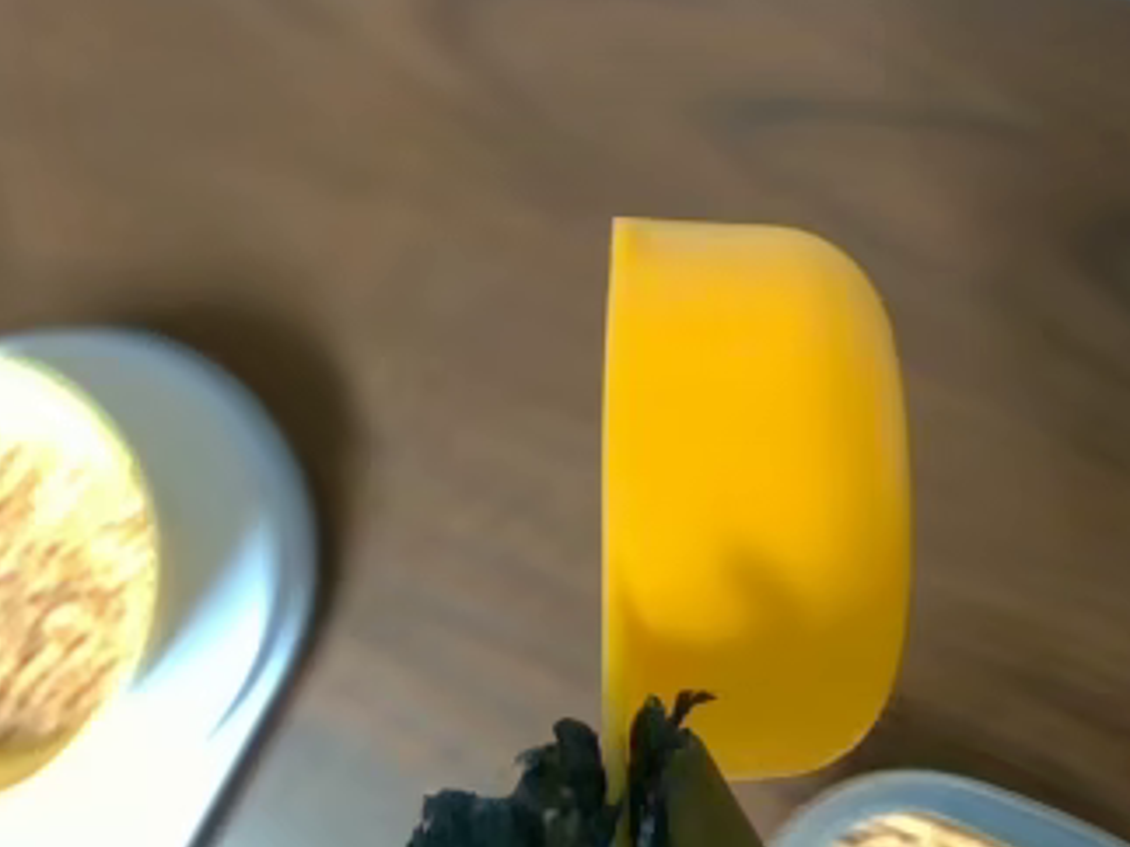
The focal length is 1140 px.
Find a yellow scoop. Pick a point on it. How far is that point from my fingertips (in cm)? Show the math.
Where the fingertips would meet: pixel (581, 838), depth ~ 9.5 cm
Yellow scoop: pixel (753, 404), depth ~ 11.7 cm
Forward = object depth - fingertip depth = 11.7 - 9.5 = 2.2 cm
Right of the fingertips ~ 1.8 cm
Down from the fingertips ~ -3.7 cm
Distance = sqrt(forward**2 + right**2 + down**2) = sqrt(2.2**2 + 1.8**2 + (-3.7)**2) = 4.7 cm
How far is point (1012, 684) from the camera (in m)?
0.363
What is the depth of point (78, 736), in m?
0.288
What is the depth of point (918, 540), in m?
0.378
